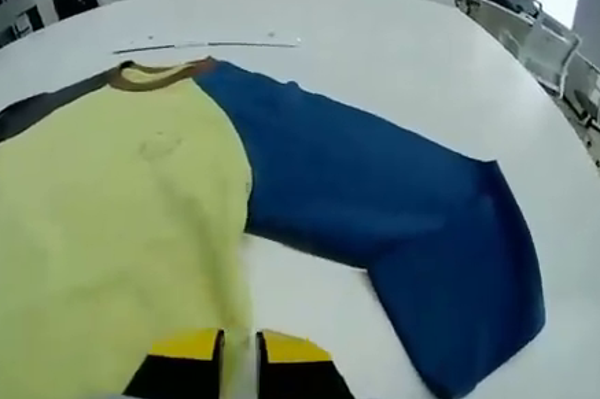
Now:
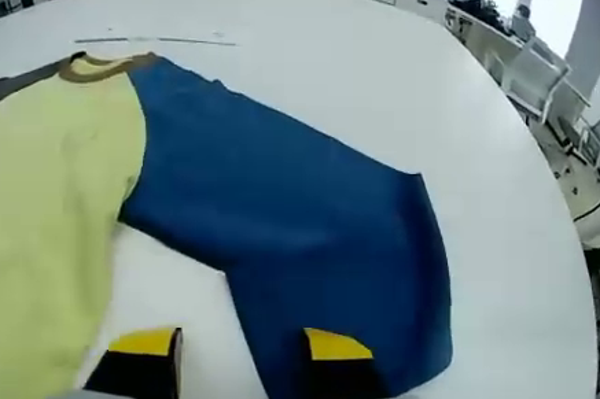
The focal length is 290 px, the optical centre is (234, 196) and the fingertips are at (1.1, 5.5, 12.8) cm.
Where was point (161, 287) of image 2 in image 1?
[302, 292]
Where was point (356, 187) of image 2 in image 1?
[446, 176]
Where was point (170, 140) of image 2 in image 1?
[267, 142]
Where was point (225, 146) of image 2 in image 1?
[325, 145]
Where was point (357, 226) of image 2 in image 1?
[458, 212]
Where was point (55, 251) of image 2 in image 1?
[170, 267]
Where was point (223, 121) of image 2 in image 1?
[310, 120]
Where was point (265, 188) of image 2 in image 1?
[375, 183]
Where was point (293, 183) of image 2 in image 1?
[396, 176]
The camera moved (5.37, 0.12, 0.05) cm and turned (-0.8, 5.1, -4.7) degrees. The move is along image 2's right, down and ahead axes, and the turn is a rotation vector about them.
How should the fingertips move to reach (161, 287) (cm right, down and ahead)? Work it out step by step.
Same point in image 1: (302, 292)
Lens distortion: too large to triangulate
Estimated depth ≈ 13.6 cm
Right of the camera ≈ -3.6 cm
Down from the camera ≈ 4.5 cm
From the fingertips = (right, down, depth) - fingertips = (-3.6, 4.5, 13.6) - (1.1, 5.5, 12.8) = (-4.7, -1.0, 0.8) cm
Would the fingertips close on that exact spot? maybe
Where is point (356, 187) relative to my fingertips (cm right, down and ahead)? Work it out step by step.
Same point in image 1: (446, 176)
Lens distortion: too large to triangulate
Estimated depth ≈ 17.3 cm
Right of the camera ≈ 7.7 cm
Down from the camera ≈ -0.6 cm
From the fingertips = (right, down, depth) - fingertips = (7.7, -0.6, 17.3) - (1.1, 5.5, 12.8) = (6.6, -6.1, 4.5) cm
Would the fingertips close on that exact spot? no
